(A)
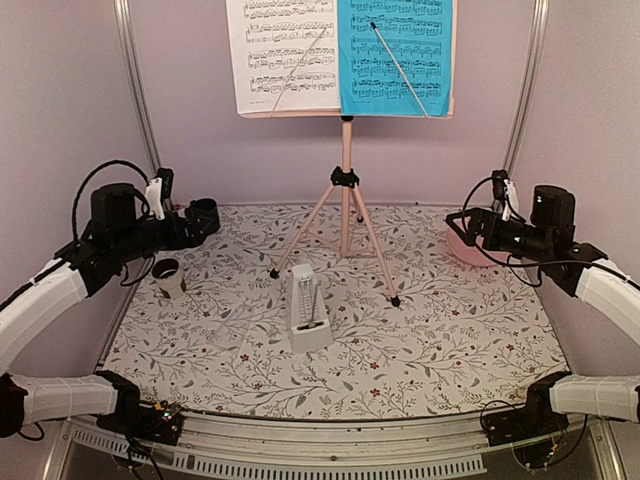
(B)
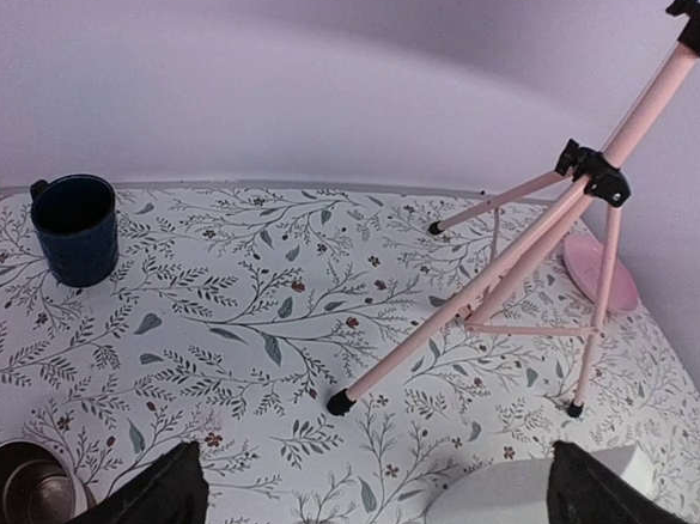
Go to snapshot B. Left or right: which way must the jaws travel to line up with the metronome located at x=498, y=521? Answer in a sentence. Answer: Aligning the TCP with the metronome located at x=498, y=521 requires a shift to the right.
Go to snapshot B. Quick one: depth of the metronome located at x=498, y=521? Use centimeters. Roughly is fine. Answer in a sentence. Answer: Looking through the camera, the metronome located at x=498, y=521 is about 26 centimetres away.
